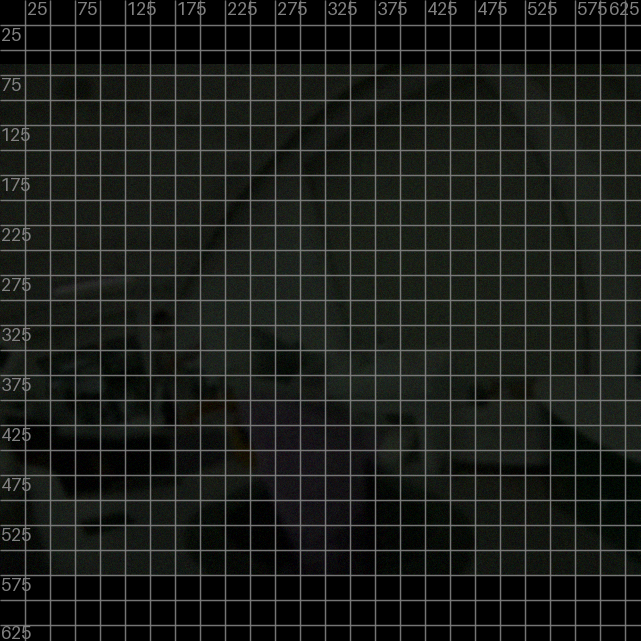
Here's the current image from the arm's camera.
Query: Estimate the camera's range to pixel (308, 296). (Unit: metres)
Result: 1.59
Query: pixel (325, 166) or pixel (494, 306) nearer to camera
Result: pixel (494, 306)
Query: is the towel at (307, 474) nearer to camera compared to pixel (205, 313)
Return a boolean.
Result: true
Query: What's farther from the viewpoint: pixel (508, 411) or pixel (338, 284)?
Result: pixel (338, 284)
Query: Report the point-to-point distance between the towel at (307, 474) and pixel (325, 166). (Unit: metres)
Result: 2.06
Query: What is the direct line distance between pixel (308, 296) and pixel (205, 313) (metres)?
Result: 2.36
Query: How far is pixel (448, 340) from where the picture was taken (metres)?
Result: 1.10
